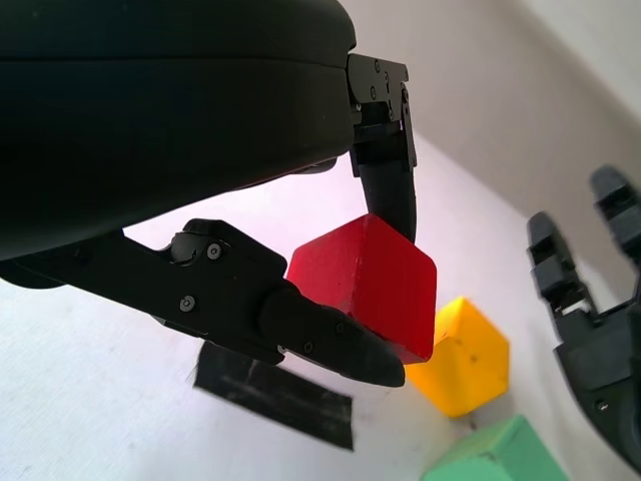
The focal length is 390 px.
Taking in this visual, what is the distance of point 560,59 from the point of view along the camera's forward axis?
0.459 meters

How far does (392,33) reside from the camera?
469mm

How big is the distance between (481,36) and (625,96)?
0.196m

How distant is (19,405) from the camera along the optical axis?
0.132m

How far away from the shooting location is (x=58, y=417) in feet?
0.444

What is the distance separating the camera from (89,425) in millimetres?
139

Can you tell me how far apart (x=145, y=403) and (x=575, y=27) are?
543 millimetres

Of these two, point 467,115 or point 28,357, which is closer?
point 28,357

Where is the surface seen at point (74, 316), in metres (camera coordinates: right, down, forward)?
(-0.099, 0.032, 0.157)

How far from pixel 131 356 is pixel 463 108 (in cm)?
49.2

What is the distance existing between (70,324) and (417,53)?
0.469 meters

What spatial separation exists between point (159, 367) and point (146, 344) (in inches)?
0.45

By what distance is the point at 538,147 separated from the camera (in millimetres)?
535

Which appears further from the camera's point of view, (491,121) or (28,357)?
(491,121)

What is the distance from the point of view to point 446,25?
453 millimetres

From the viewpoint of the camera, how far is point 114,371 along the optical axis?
15.3cm

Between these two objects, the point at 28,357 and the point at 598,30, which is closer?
the point at 28,357

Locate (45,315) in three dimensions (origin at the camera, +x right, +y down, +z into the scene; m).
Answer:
(-0.107, 0.030, 0.151)

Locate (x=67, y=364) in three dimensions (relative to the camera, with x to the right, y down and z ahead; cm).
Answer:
(-9.4, 4.8, 14.5)

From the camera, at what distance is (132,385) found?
153mm
